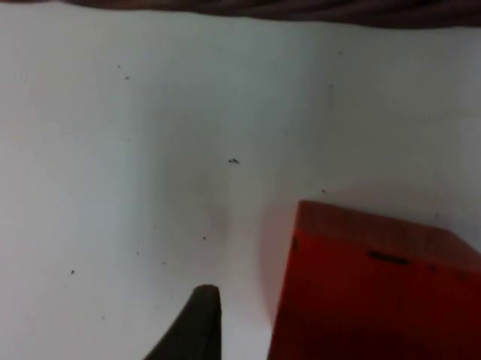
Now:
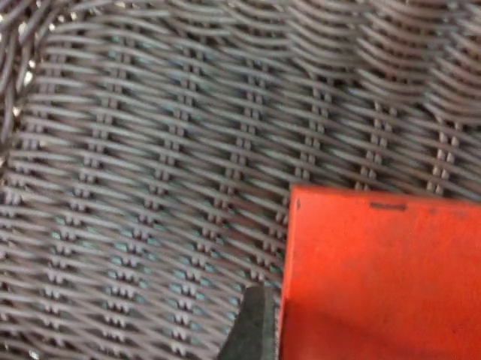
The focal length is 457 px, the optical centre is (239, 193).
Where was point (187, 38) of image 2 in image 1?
out of view
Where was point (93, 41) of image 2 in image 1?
out of view
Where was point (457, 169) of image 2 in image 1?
out of view
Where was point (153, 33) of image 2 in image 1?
out of view
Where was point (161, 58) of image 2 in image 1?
out of view
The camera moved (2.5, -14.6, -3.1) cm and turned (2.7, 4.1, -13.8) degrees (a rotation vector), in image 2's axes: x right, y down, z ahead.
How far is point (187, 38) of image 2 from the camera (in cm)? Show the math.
In image 1: out of view, so can't triangulate
Depth by eye ~ 15.5 cm
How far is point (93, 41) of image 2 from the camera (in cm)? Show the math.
In image 1: out of view, so can't triangulate
Depth by eye ~ 16.1 cm
